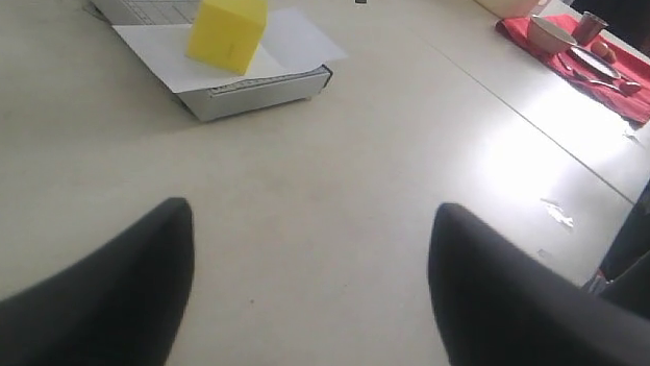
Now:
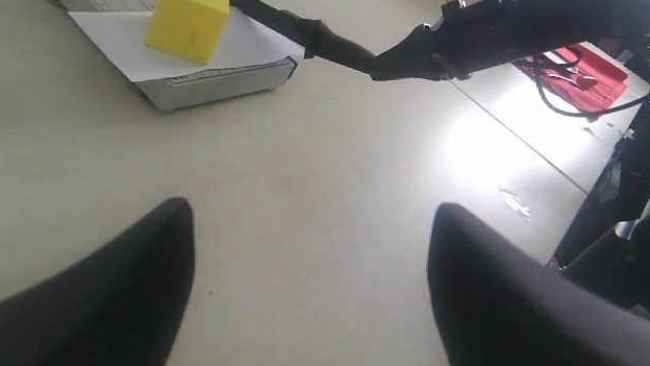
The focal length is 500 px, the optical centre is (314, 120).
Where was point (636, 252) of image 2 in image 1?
moved
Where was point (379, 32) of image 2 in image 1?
[415, 41]
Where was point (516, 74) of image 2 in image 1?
[555, 81]
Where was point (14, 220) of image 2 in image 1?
[64, 228]
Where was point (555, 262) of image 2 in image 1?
[601, 275]
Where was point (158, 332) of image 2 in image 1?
on the gripper
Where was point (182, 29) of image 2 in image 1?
[221, 41]
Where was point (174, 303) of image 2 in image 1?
on the gripper
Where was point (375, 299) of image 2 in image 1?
[415, 311]
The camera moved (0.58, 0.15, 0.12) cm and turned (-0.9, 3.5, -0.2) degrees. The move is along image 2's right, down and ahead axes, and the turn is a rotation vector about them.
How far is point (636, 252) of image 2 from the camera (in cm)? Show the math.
In image 1: it moved, so can't triangulate
Depth ≈ 41.1 cm
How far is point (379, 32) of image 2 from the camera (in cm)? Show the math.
In image 1: (415, 41)
Lens distortion: small
Corrected for the turn = (415, 41) rotated by (0.9, -3.5, 0.2) degrees = (384, 34)
Disparity in x = 384 - 379 = 5 px, too small to triangulate
Depth ≈ 90.8 cm
